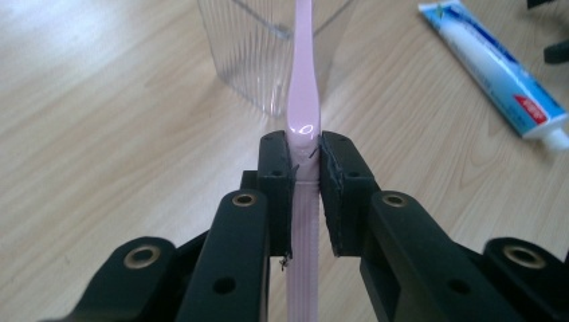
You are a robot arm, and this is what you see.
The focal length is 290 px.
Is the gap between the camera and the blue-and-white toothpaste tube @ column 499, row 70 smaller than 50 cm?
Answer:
yes
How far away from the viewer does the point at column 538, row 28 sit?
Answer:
36 cm
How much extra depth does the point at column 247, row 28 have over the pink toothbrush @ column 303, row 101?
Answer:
9 cm
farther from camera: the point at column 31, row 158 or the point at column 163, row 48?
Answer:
the point at column 163, row 48
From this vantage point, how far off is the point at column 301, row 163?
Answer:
10 cm
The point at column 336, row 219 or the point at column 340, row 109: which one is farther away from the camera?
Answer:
the point at column 340, row 109
